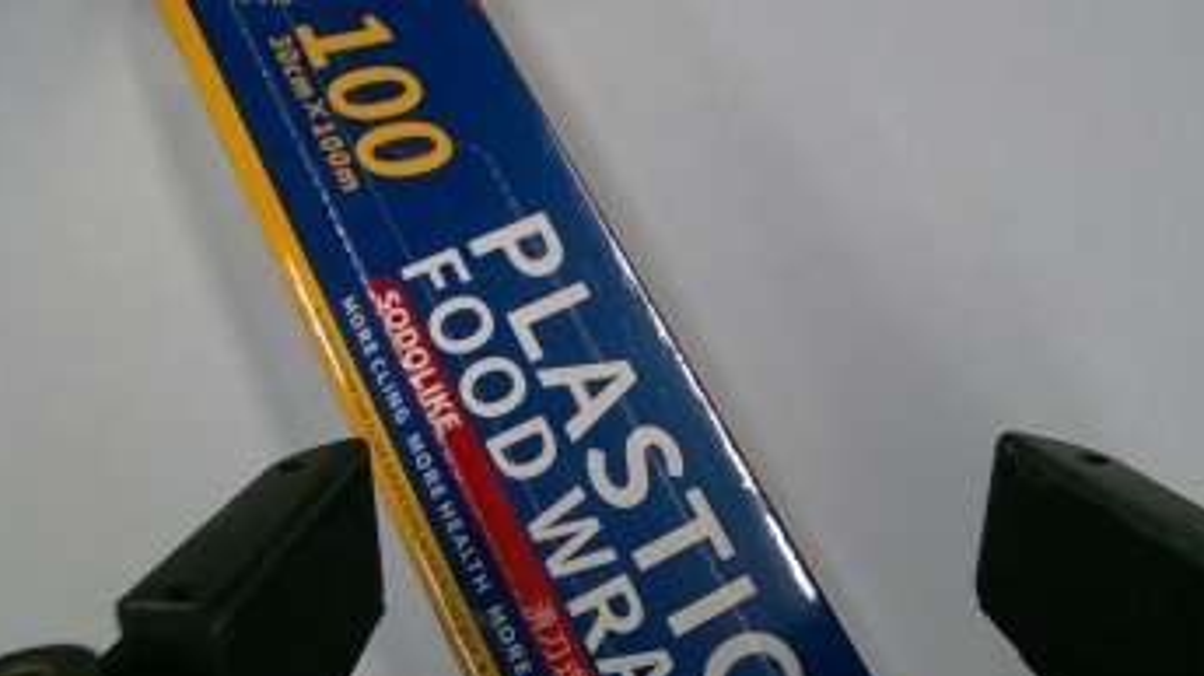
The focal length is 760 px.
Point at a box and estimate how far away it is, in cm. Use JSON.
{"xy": [572, 474], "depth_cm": 11.5}
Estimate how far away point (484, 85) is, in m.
0.132
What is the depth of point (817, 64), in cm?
19.9
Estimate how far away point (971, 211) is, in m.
0.190
